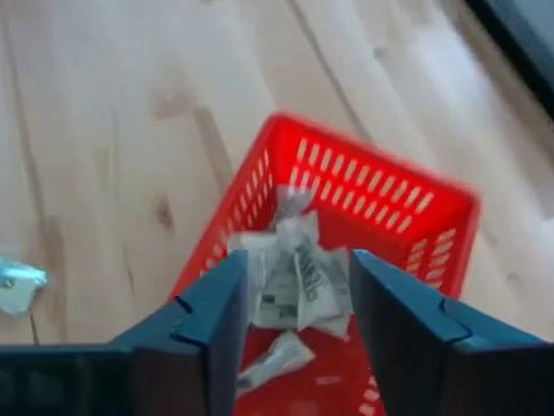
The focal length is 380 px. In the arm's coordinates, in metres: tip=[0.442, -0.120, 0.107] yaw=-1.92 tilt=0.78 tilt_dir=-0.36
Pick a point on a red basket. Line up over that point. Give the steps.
Red basket: pixel (389, 202)
Spot straight below the gripper: (288, 316)
Error right in the image ≈ 0.055 m
Error up in the image ≈ 0.058 m
Image right, in the arm's axes = (cos(yaw), sin(yaw)) = (cos(-1.92), sin(-1.92)) = (-0.342, -0.940)
Image up, in the arm's axes = (-sin(yaw), cos(yaw)) = (0.940, -0.342)
Move = error right × image right + error up × image up = 0.055 × (-0.342, -0.940) + 0.058 × (0.940, -0.342) = (0.036, -0.072) m
Goal = tip + move = (0.442, -0.120) + (0.036, -0.072) = (0.478, -0.192) m
Length of the move = √(0.036² + (-0.072)²) = 0.080 m
Lined up before the move (within 0.02 m)? 0.080 ≥ 0.02, so no
